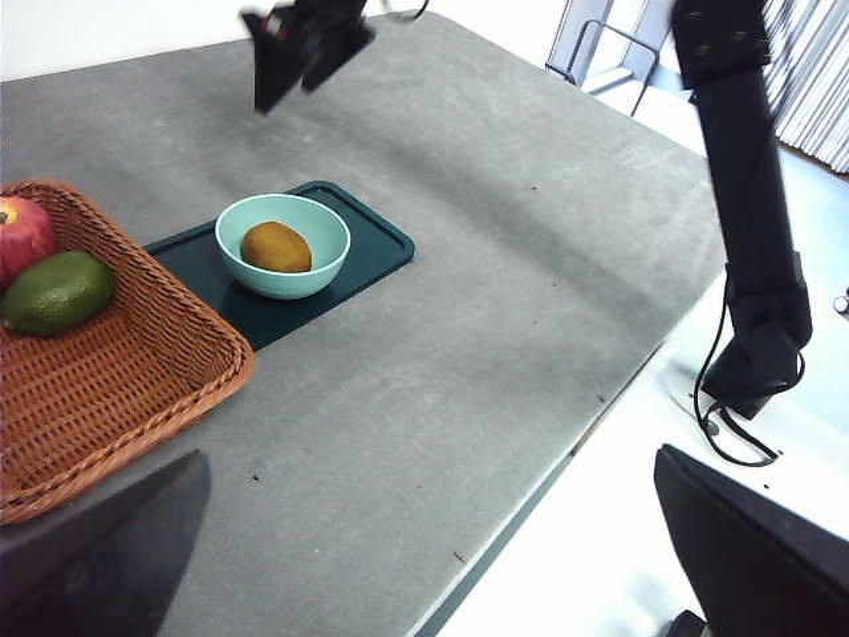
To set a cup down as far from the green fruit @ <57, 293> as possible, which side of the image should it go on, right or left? right
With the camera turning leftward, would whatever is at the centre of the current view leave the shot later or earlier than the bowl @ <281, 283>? earlier
